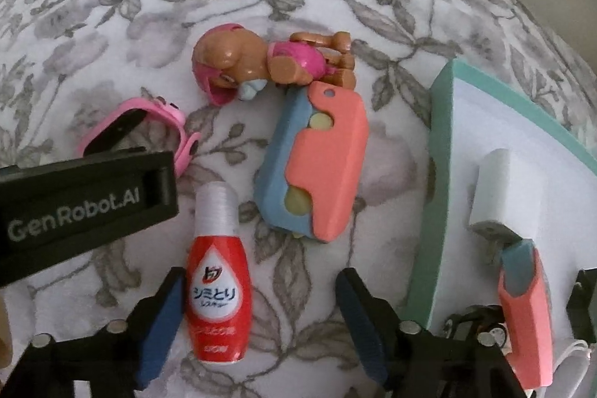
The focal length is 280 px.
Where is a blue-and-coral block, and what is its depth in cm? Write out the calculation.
Position in the image: (310, 164)
Endpoints: (268, 146), (361, 172)
Size in the image = √((361 - 268)² + (172 - 146)²) = 97 px
Actual size ≈ 4.2 cm
Depth = focal length · actual size / size in the image = 280 · 4.2 / 97 = 12.1 cm
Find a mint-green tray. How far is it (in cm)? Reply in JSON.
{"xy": [437, 150], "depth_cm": 11.6}
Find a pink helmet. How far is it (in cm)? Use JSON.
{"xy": [255, 64], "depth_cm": 11.2}
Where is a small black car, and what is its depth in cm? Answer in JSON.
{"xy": [474, 323], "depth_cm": 8.6}
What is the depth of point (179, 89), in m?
0.145
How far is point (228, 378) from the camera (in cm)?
11.1
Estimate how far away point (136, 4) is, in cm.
16.7
